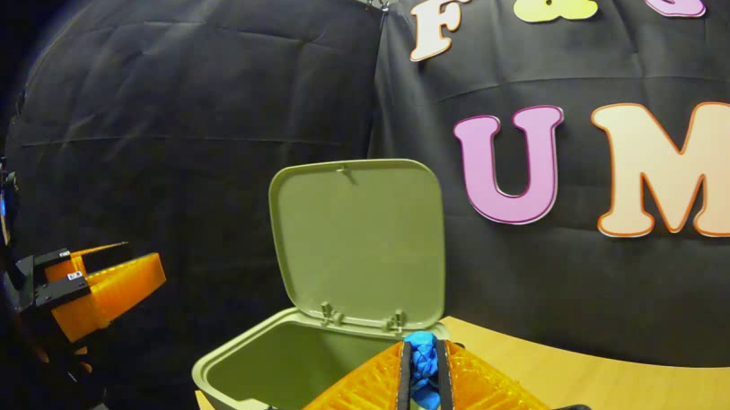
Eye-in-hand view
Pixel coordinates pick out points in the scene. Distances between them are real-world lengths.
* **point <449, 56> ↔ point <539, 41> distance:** 29.7 centimeters
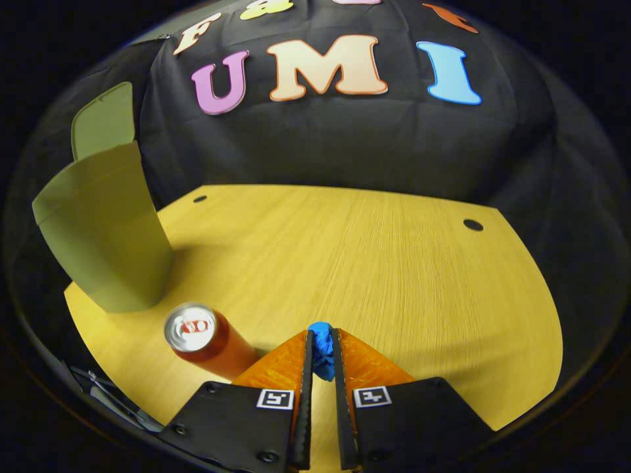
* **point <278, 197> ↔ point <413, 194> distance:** 43.2 centimeters
